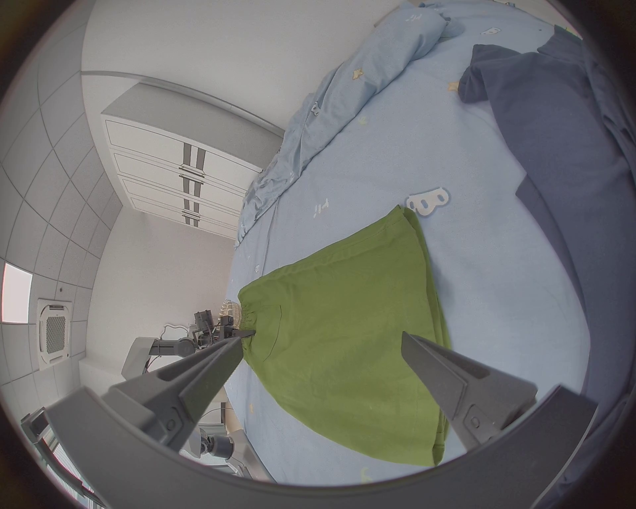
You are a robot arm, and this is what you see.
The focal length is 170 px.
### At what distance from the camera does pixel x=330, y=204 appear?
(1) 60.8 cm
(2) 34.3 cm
2

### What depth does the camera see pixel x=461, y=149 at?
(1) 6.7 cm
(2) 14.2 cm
2

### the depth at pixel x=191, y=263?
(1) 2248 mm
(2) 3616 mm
1

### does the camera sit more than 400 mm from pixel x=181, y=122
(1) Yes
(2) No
1

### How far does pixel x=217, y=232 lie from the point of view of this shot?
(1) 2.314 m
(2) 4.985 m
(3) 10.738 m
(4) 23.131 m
1

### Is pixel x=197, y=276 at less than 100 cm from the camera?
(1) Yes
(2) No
2

